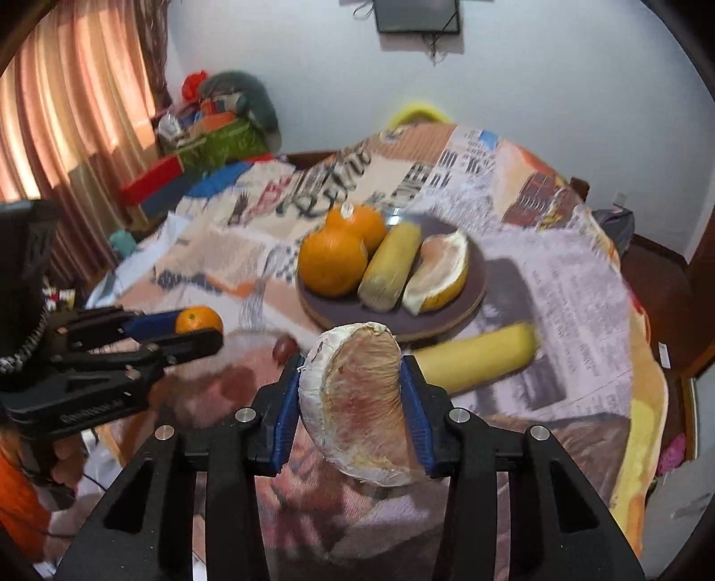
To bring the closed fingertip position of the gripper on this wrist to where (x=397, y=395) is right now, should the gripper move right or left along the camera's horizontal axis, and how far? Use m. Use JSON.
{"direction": "right", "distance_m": 0.018}

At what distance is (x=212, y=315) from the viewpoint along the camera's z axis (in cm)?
16.3

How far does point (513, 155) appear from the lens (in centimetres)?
47.2

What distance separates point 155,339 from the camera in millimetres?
123

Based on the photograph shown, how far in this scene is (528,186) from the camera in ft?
1.325

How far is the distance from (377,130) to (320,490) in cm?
157.8

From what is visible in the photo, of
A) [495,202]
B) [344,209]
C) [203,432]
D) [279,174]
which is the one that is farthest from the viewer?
[279,174]

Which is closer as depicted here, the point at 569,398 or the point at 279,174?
the point at 569,398

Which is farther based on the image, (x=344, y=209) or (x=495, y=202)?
(x=495, y=202)

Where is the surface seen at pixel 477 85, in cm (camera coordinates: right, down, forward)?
(62.0, -101.8, 93.4)

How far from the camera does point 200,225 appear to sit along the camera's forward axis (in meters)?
0.432

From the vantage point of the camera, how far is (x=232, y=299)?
27.7cm

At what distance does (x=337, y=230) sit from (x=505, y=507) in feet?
0.856

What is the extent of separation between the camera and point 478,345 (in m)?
0.182

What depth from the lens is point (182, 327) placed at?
0.501ft

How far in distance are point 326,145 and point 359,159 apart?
1.182 meters

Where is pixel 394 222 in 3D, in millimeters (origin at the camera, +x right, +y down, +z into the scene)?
(54, -88, 320)

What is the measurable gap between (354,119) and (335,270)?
4.737ft

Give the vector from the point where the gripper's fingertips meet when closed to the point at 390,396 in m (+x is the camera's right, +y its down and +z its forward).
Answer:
(0.015, 0.003, -0.025)

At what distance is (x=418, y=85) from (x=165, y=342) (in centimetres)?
148.8

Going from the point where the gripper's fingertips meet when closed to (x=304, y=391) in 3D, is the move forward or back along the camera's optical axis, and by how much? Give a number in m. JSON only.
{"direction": "back", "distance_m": 0.034}

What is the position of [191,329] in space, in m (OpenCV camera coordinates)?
(-0.098, 0.020, 0.152)

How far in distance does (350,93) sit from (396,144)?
1.014m

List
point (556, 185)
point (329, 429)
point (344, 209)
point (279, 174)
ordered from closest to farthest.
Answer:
point (329, 429) < point (344, 209) < point (556, 185) < point (279, 174)

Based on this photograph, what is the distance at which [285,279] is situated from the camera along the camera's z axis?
0.290m

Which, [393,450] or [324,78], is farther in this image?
[324,78]

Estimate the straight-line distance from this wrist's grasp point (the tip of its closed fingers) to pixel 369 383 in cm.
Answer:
2.9
